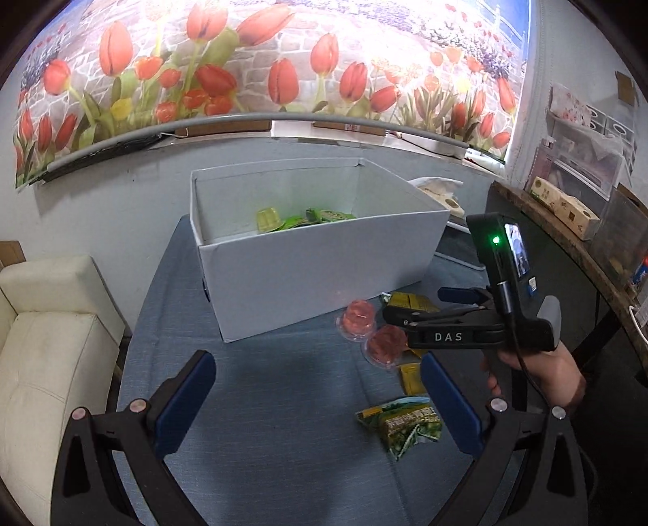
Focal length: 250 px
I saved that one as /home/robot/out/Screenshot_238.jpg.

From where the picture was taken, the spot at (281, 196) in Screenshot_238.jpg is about 0.38 metres away.
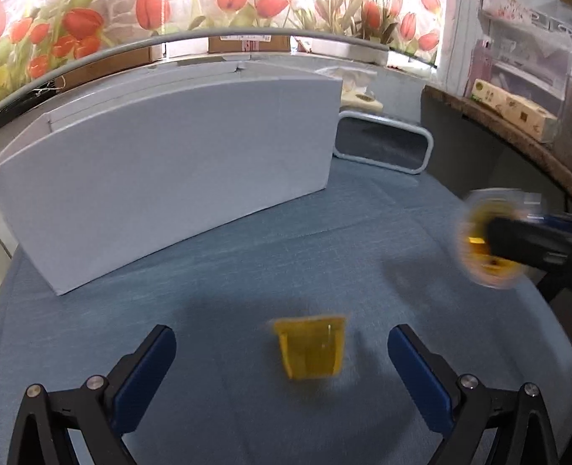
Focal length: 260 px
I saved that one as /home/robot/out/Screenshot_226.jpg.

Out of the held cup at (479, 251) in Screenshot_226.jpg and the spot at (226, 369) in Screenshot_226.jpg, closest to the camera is the held cup at (479, 251) in Screenshot_226.jpg.
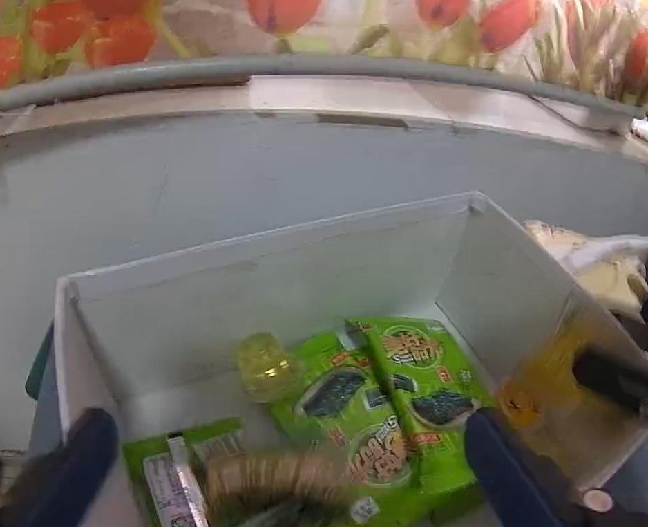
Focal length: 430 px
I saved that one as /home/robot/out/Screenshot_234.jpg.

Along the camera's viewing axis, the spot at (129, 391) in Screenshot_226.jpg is 0.06 metres out.
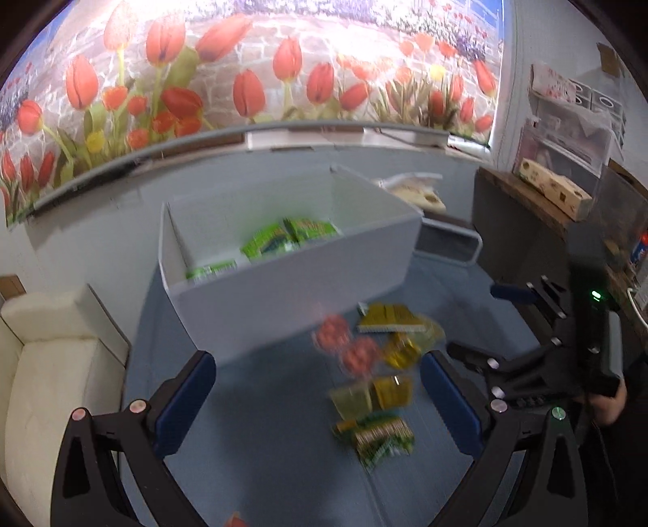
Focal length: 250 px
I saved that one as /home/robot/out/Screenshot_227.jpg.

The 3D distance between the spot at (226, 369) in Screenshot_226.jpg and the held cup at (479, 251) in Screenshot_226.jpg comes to 0.15 metres.
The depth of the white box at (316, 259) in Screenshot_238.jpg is 0.22 metres.
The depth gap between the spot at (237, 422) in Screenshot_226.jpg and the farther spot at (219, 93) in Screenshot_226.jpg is 0.04 metres.
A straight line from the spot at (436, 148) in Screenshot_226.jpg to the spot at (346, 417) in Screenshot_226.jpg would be 0.85 metres long.
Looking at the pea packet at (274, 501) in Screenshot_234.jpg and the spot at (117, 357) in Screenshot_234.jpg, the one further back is the spot at (117, 357) in Screenshot_234.jpg.
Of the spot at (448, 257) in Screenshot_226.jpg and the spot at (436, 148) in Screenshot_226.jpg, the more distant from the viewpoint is the spot at (436, 148) in Screenshot_226.jpg.
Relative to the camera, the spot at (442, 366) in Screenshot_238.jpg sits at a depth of 0.09 metres.
